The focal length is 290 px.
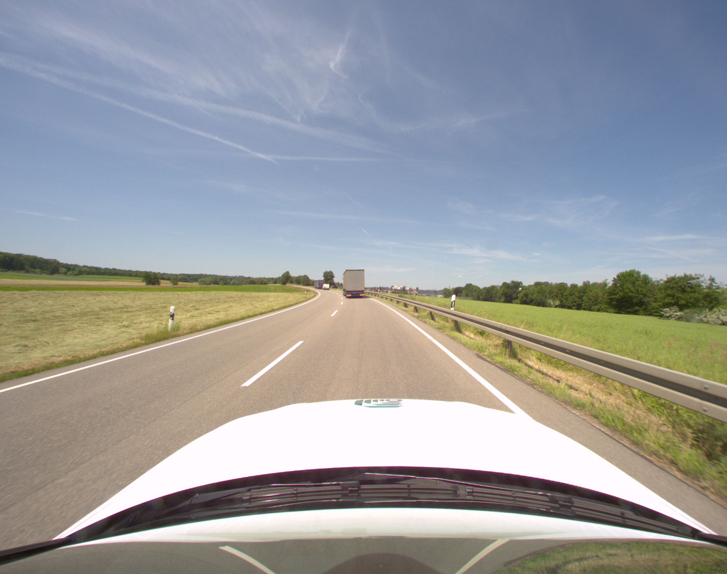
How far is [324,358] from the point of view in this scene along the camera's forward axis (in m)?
6.52

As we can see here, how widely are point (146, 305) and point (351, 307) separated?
25003 mm

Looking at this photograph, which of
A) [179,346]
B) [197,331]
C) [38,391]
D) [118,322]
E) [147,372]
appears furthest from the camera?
[118,322]

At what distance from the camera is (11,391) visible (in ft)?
16.3

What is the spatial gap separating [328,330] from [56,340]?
12.3 metres

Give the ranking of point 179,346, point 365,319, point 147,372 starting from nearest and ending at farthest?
point 147,372 → point 179,346 → point 365,319

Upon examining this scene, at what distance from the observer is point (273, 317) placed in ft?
54.8

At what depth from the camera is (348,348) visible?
761cm

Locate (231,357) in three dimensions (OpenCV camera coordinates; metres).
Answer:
(-2.98, 1.58, 6.82)

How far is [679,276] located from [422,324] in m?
74.4

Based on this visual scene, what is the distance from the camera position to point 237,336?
1009cm

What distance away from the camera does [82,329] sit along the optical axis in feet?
55.8

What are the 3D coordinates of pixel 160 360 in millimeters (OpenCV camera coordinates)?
(-4545, 1638, 6806)

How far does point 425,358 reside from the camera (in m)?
6.28

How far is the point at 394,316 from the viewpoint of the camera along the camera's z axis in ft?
51.2

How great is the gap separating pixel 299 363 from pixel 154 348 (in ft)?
15.6

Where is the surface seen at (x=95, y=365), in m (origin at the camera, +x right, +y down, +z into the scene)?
(-5.68, 1.66, 6.49)

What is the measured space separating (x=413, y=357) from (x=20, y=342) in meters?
17.7

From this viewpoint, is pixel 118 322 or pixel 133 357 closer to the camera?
pixel 133 357

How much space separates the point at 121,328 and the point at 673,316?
8251 centimetres

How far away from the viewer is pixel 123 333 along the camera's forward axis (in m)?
16.0

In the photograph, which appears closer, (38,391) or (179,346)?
(38,391)
